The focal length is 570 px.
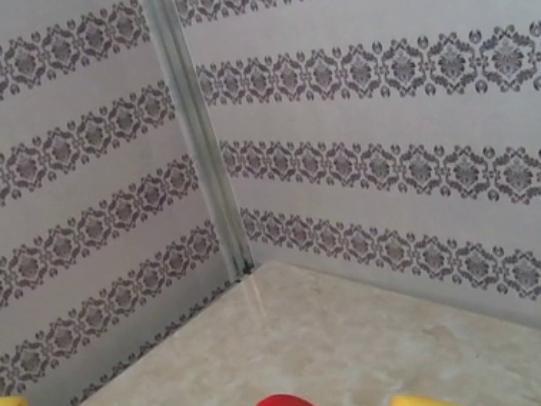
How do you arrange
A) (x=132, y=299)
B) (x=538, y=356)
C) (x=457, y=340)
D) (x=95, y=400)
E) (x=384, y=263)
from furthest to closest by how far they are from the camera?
(x=132, y=299), (x=384, y=263), (x=95, y=400), (x=457, y=340), (x=538, y=356)

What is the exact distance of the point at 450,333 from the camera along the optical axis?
29.81 inches

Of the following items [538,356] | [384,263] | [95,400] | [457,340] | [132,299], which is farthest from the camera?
[132,299]

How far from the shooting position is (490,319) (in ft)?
2.513

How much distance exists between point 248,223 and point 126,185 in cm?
24.9

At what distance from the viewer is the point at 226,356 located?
0.822m

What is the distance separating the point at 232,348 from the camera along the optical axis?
837 mm

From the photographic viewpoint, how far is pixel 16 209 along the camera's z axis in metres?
0.766

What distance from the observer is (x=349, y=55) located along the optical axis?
0.735 metres

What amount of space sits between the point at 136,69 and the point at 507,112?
0.542 m

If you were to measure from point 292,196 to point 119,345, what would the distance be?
381 mm

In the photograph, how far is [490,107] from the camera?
2.138 feet

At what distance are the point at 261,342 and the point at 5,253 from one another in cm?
39.3

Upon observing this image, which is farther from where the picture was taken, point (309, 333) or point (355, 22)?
point (309, 333)

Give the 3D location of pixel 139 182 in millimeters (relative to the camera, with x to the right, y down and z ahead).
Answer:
(-217, -34, 916)

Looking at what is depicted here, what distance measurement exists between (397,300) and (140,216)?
1.395ft

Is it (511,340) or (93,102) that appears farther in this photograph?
(93,102)

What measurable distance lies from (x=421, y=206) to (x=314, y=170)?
17.5 cm

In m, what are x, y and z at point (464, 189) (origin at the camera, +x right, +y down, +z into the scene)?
(0.235, -0.016, 0.721)

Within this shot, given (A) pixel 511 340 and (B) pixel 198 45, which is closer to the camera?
(A) pixel 511 340

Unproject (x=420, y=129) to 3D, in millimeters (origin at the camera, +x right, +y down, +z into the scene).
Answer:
(182, -91, 721)

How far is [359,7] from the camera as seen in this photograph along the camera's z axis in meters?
0.693

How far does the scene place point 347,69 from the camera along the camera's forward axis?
0.747 meters
